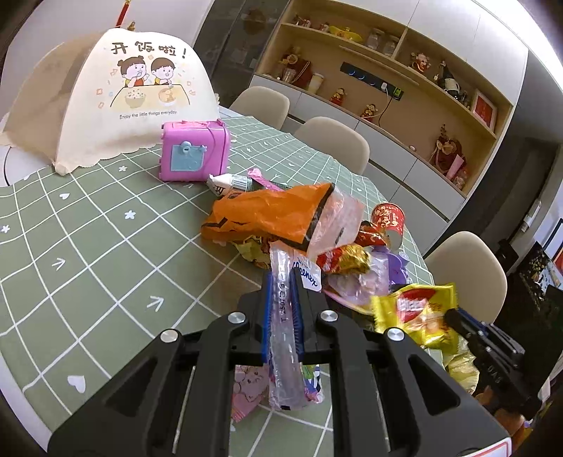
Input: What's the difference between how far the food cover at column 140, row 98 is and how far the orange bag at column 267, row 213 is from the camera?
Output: 4.5 inches
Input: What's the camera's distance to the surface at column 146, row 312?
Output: 5.2 inches
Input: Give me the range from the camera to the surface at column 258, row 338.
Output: 2.8 inches
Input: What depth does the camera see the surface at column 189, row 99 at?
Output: 13.8 inches
